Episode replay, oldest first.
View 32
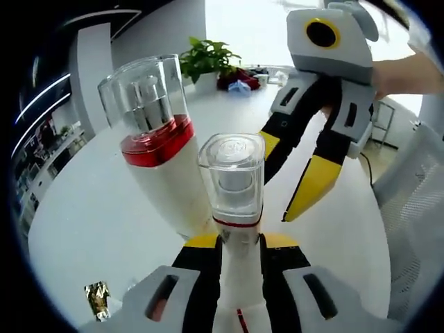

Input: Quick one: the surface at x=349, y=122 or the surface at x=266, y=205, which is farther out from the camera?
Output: the surface at x=266, y=205
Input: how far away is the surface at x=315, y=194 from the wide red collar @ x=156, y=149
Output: ~9.1 centimetres
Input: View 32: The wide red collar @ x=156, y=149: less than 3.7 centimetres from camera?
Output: no
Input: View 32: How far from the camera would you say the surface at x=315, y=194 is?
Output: ~8.1 centimetres
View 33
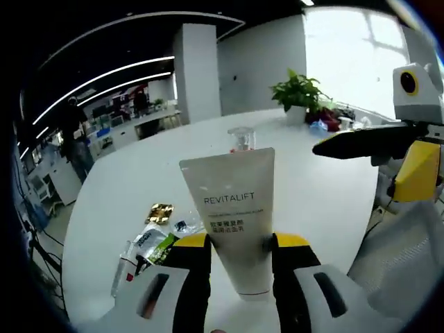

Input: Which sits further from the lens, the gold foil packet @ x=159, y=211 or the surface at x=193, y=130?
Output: the surface at x=193, y=130
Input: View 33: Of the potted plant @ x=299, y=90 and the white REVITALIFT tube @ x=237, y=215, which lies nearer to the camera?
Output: the white REVITALIFT tube
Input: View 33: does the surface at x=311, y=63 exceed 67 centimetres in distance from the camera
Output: yes
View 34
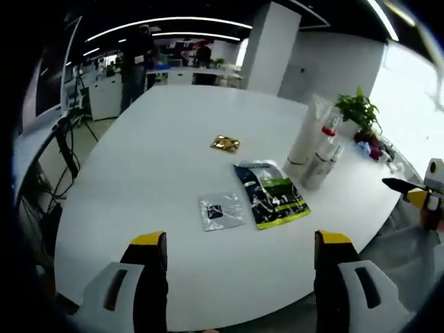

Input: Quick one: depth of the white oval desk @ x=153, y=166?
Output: ~26.0 centimetres
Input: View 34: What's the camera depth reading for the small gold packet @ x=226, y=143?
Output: ~36.6 centimetres
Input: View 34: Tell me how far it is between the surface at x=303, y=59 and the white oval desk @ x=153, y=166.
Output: ~348.4 centimetres
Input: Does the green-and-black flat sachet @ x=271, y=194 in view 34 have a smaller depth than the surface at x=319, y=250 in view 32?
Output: no
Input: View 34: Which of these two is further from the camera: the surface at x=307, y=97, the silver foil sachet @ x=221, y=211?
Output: the surface at x=307, y=97
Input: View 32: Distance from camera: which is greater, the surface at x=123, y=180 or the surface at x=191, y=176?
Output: the surface at x=123, y=180
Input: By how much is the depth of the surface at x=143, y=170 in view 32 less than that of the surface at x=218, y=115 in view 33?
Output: 282.3 centimetres
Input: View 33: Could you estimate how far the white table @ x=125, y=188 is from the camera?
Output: ~38.8 centimetres
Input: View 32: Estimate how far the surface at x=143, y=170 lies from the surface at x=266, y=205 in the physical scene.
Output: ~15.3 centimetres
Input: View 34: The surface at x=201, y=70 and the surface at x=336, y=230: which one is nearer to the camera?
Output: the surface at x=336, y=230
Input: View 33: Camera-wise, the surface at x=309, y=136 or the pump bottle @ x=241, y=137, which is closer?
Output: the pump bottle @ x=241, y=137
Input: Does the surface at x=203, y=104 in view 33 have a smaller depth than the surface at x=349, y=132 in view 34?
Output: no
